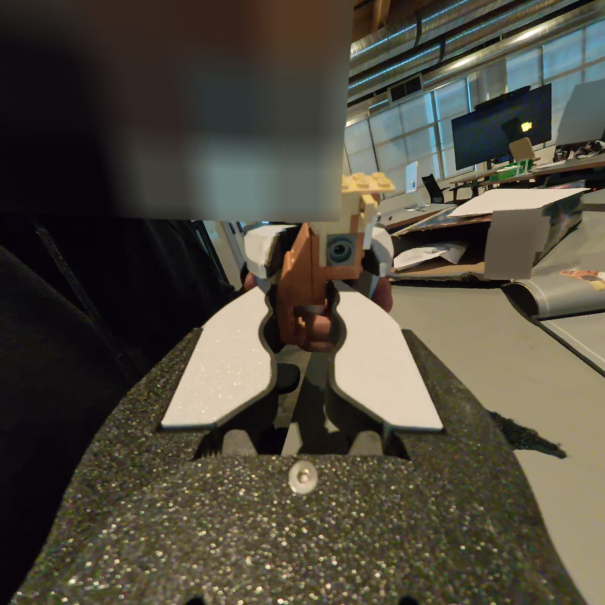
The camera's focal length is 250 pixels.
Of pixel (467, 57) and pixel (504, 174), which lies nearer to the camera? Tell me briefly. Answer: Pixel (504, 174) is closer to the camera.
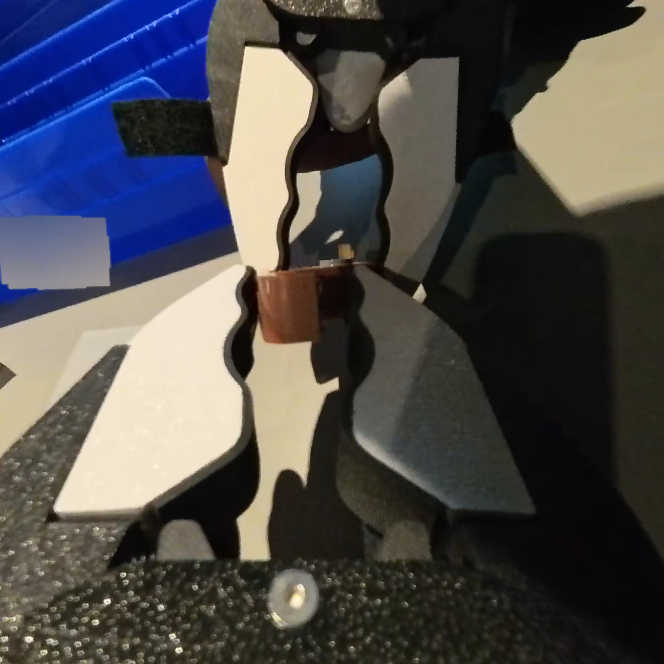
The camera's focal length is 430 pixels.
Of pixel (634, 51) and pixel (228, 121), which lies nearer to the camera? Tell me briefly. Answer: Pixel (228, 121) is closer to the camera.
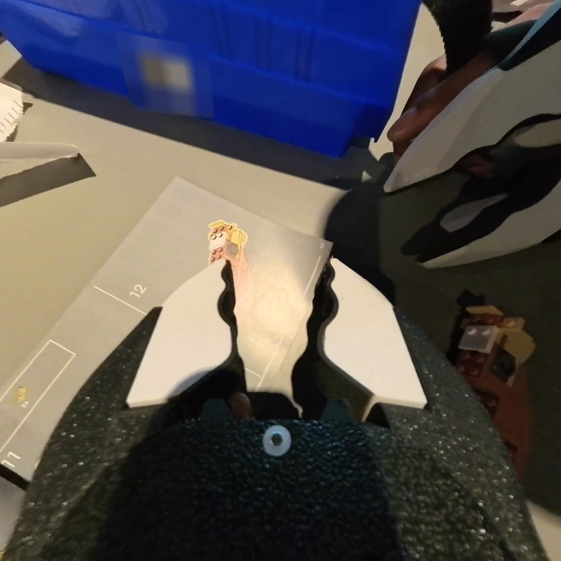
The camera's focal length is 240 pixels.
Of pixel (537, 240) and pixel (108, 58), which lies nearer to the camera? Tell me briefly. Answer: Pixel (537, 240) is closer to the camera.
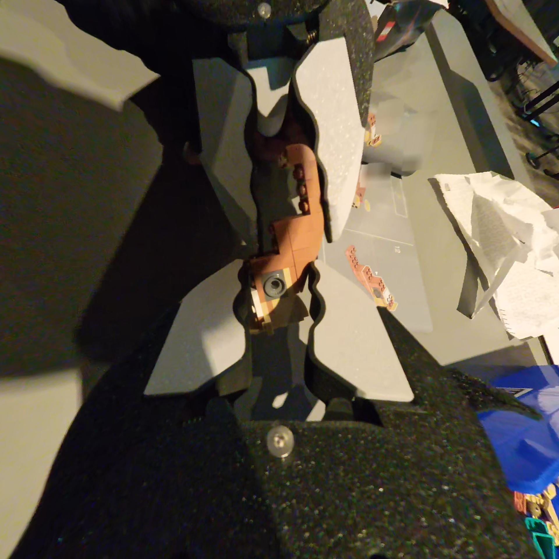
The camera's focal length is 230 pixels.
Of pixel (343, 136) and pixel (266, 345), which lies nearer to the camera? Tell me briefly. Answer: Pixel (343, 136) is closer to the camera.
